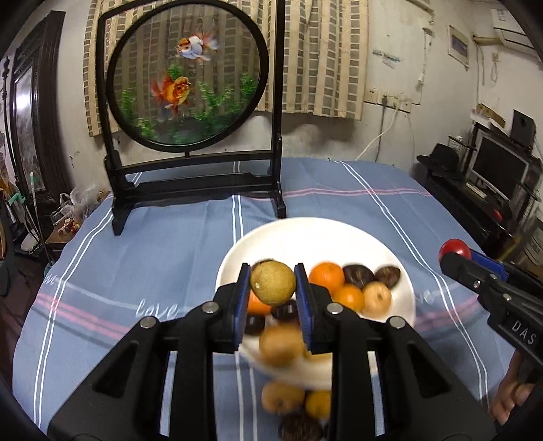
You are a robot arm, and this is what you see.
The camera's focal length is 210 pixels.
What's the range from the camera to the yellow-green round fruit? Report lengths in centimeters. 10.2 centimetres
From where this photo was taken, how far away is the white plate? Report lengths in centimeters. 32.3 centimetres
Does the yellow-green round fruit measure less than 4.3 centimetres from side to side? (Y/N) Y
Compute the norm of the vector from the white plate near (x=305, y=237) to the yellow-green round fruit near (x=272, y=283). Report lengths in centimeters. 22.7 centimetres
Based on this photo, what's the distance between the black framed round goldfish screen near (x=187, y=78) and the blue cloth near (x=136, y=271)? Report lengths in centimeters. 32.7 centimetres
